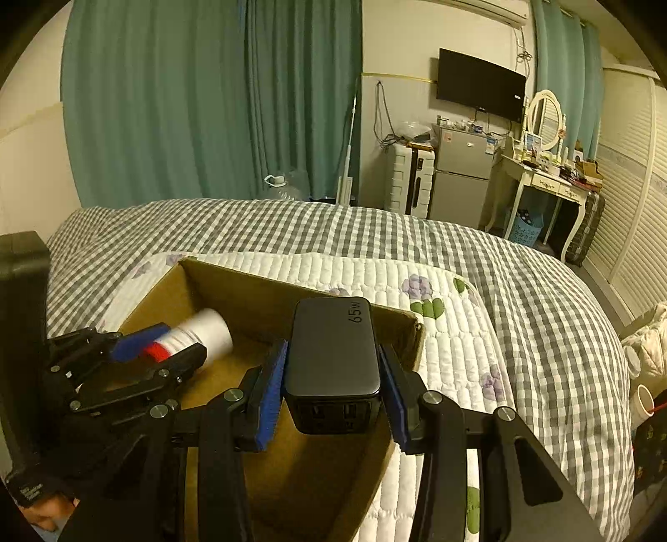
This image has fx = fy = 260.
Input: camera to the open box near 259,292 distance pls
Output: 0.199m
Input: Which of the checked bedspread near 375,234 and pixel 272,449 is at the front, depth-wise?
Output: Pixel 272,449
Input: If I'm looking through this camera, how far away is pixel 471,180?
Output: 1.480m
